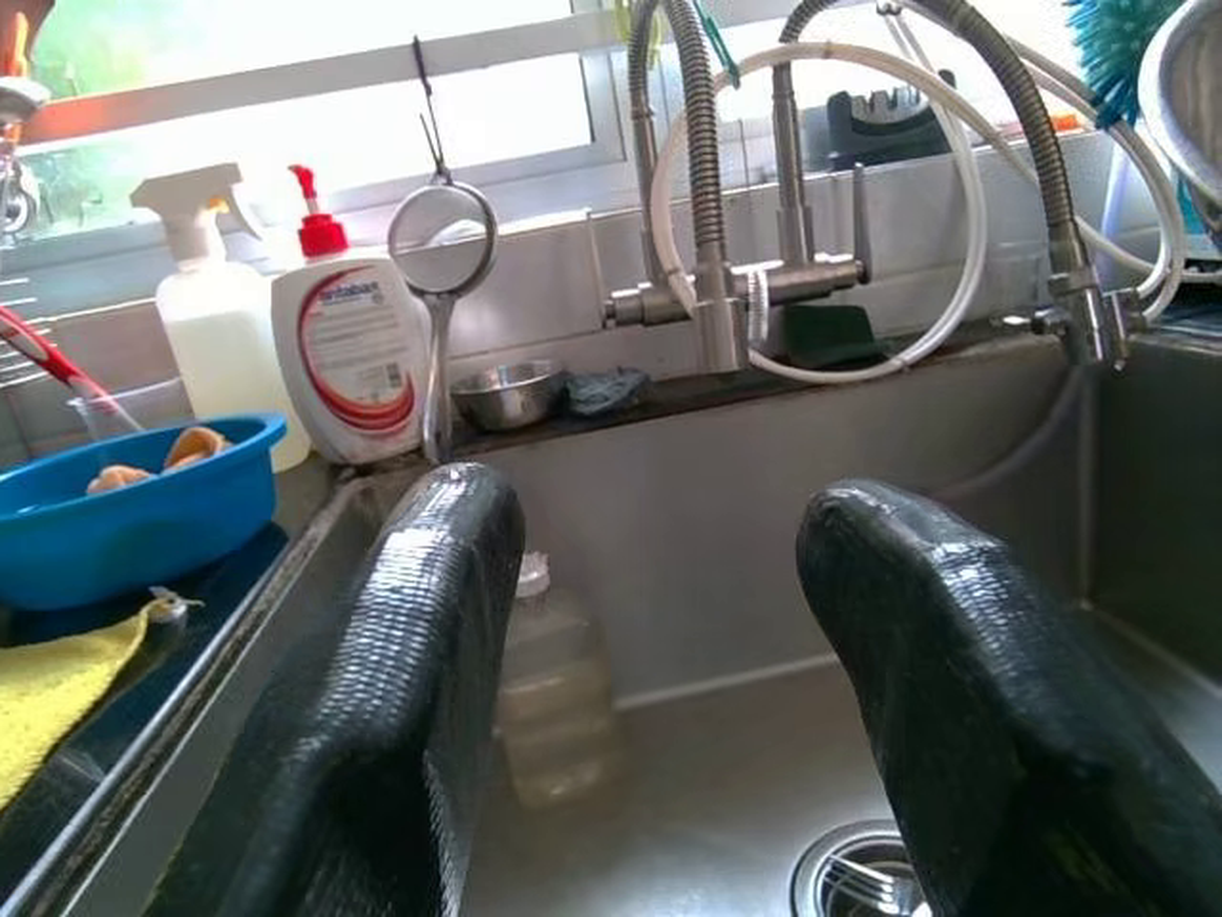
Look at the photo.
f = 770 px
Query: What depth would a depth sensor at the camera report for the smaller steel bowl? Report lengths in millimetres. Use a full sentence.
Result: The smaller steel bowl sits 511 millimetres from the camera.
Query: Would the smaller steel bowl make it through a 33 millimetres-wide passage? (yes/no)
Result: no
Query: Give the 3D distance separating the white spray bottle at (214, 304) and the smaller steel bowl at (516, 396). Report lengths in millimetres. Use a full sentence.
Result: The segment joining the white spray bottle at (214, 304) and the smaller steel bowl at (516, 396) has a length of 199 millimetres.
